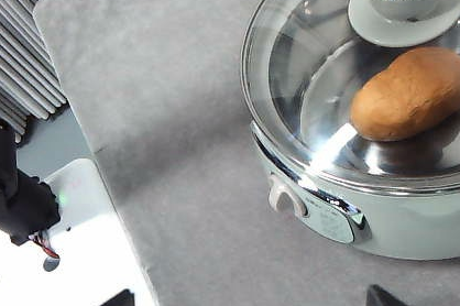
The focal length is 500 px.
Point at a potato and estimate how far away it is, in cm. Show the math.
Pixel: (424, 86)
Edges: (389, 66), (432, 127)
Span in pixels = sqrt((432 - 389)**2 + (127 - 66)**2) = 75 px
Physical span ~ 5.7 cm
Depth = focal length * physical span / span in pixels = 500 * 5.7 / 75 = 38.0 cm
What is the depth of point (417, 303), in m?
0.391
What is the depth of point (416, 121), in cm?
37.0
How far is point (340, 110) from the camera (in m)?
0.446
